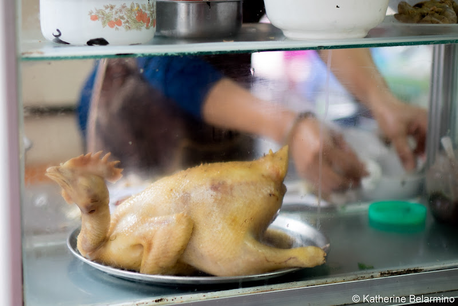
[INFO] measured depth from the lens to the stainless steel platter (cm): 117.9
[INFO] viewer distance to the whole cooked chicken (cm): 108.8
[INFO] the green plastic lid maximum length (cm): 9.0
